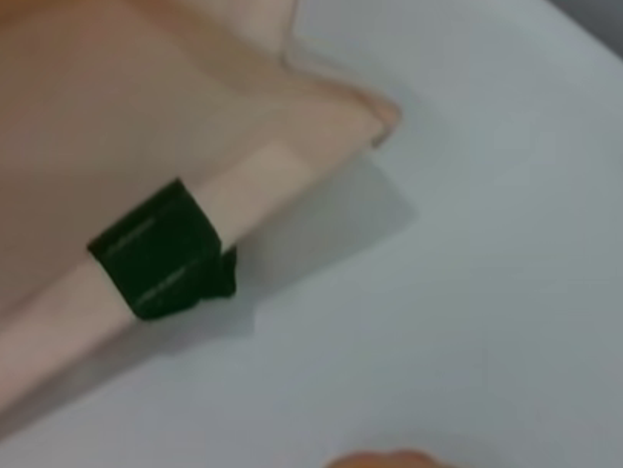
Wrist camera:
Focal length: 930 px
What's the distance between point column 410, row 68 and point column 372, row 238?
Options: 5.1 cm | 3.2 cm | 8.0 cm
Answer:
8.0 cm
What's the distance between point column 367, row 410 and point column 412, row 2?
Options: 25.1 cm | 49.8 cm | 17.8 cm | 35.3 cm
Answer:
17.8 cm
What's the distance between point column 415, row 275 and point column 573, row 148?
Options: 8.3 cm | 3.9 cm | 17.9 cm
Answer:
8.3 cm
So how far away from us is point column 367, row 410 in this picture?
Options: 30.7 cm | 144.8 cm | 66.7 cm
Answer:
30.7 cm
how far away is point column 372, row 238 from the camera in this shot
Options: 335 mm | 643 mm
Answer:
335 mm
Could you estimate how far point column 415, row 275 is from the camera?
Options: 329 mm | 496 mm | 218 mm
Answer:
329 mm
